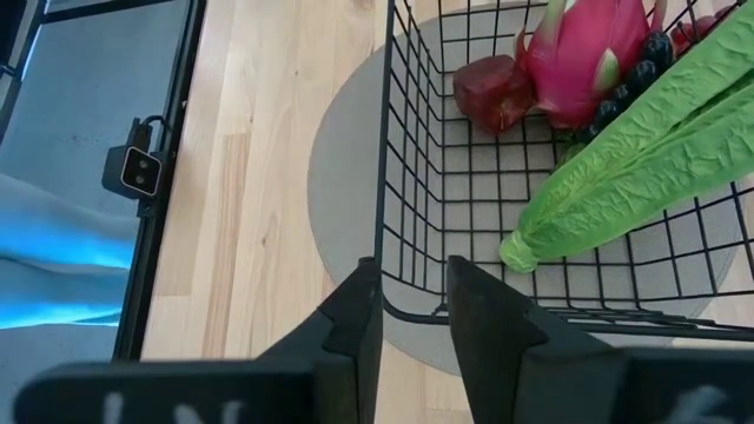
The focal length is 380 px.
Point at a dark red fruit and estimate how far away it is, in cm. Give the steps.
Location: (494, 92)
Edge pixels: (468, 64), (519, 119)
Apparent size = sqrt((519 - 468)^2 + (119 - 64)^2) = 75 px
Actual size ≈ 6.6 cm
Distance from the camera = focal length * actual size / apparent size = 380 * 6.6 / 75 = 33.4 cm
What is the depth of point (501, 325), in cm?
6.8
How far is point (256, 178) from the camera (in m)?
0.413
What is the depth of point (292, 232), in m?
0.384
